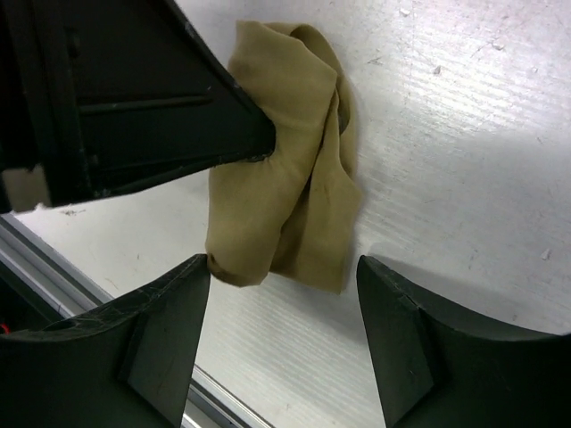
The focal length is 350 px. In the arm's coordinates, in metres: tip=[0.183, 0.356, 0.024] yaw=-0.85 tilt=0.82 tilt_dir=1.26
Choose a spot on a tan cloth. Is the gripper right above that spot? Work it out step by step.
Tan cloth: at (284, 209)
Spot straight below the gripper: (278, 255)
Offset right in the image ≈ 0.002 m
Offset up in the image ≈ 0.020 m
Image right, in the arm's axes = (cos(yaw), sin(yaw)) = (cos(-0.85), sin(-0.85)) = (0.660, -0.751)
Image up, in the arm's axes = (-sin(yaw), cos(yaw)) = (0.751, 0.660)
Move = offset right × image right + offset up × image up = 0.002 × (0.660, -0.751) + 0.020 × (0.751, 0.660) = (0.016, 0.012) m
Goal = tip + move = (0.183, 0.356) + (0.016, 0.012) = (0.199, 0.368) m
Length of the move = √(0.016² + 0.012²) = 0.02000 m
Lined up (within 0.02 m)? 0.02000 ≥ 0.02, so no
